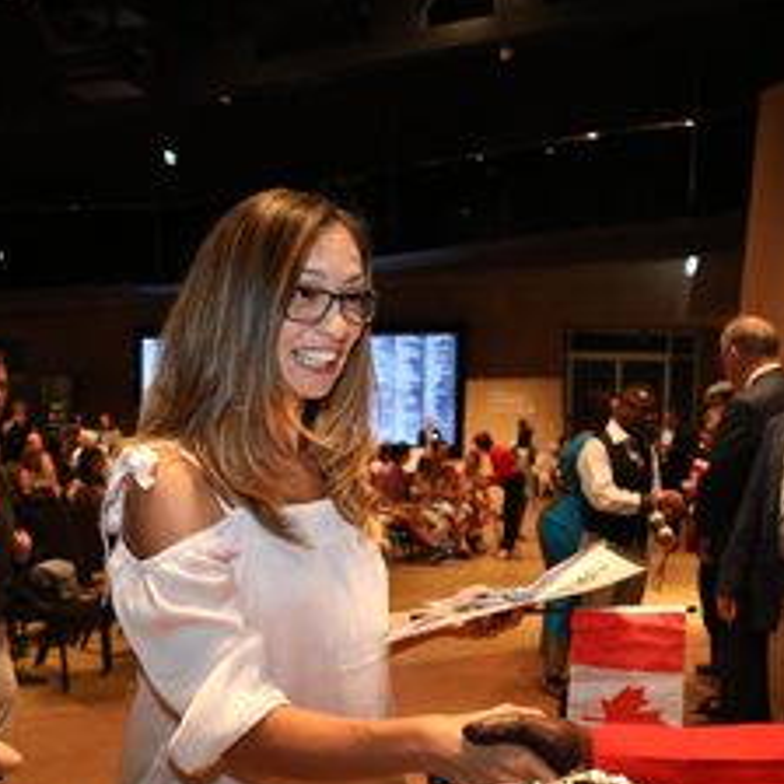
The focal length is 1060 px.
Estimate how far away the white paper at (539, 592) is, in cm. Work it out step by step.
Edges: (388, 645), (628, 557)
Real size: about 37.0 cm
Size in pixels = sqrt((628 - 388)^2 + (645 - 557)^2) = 256 px
Depth = focal length * real size / size in pixels = 1060 * 37.0 / 256 = 153.2 cm
